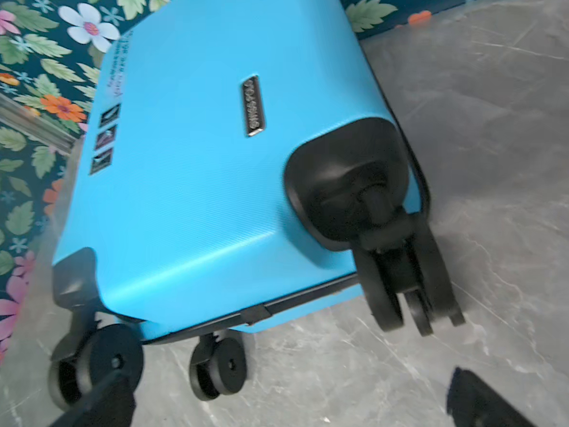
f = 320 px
Prompt: hey which is further back, pixel (x=143, y=304) or the wheels @ (x=221, y=368)
Response: The wheels @ (x=221, y=368).

Prompt: Find the depth of pixel (x=125, y=188). Answer in meters.
Response: 0.267m.

Prompt: When you look at this picture and think about how far things are from the camera, which would you say is nearer, pixel (x=82, y=45) or pixel (x=231, y=389)?
Response: Pixel (x=231, y=389).

Prompt: What's the extra depth of pixel (x=31, y=366) beyond pixel (x=544, y=389)? Answer in meters.
Response: 0.312m.

Prompt: Pixel (x=284, y=21) — depth? Answer in meters.
Response: 0.256m.

Prompt: How much is the distance from pixel (x=82, y=45) to pixel (x=544, y=389)? Answer in meters.
Response: 0.779m.

Prompt: dist pixel (x=231, y=389) to the wheels @ (x=221, y=368)? Answer in meters.
Response: 0.027m.

